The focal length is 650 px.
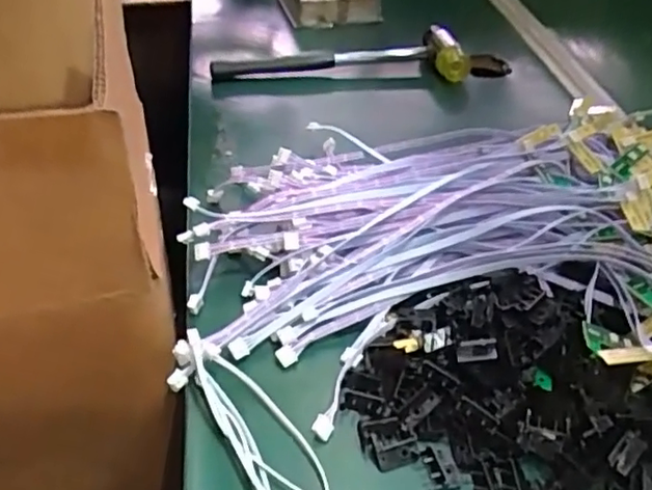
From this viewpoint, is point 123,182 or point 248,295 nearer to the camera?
point 123,182

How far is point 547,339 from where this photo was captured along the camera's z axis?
1.262 ft

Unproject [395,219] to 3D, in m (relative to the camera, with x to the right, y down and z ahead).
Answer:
(0.049, -0.018, 0.454)

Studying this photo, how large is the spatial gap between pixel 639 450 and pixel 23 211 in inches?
13.73

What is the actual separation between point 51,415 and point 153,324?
9.1cm

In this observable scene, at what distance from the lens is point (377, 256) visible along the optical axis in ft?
1.457

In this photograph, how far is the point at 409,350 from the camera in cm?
39.9

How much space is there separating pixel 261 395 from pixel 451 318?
12.7cm

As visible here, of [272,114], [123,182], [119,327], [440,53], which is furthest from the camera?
[440,53]

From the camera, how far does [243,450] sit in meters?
0.356

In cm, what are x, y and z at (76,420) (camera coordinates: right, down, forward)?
(-16.5, 11.6, 42.7)

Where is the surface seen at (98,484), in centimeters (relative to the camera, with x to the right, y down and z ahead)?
(-16.7, 17.6, 47.4)

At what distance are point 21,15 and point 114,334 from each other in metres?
0.272

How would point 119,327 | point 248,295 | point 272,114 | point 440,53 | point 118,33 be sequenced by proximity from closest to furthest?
point 119,327
point 248,295
point 118,33
point 272,114
point 440,53

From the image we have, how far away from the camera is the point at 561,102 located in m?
0.696

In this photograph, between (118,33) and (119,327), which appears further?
(118,33)

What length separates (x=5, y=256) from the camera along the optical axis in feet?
1.109

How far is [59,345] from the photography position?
37.3 centimetres

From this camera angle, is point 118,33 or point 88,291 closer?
point 88,291

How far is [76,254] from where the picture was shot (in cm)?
34.5

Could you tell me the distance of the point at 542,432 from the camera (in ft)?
1.191

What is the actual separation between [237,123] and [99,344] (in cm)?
30.4

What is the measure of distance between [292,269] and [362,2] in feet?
1.579
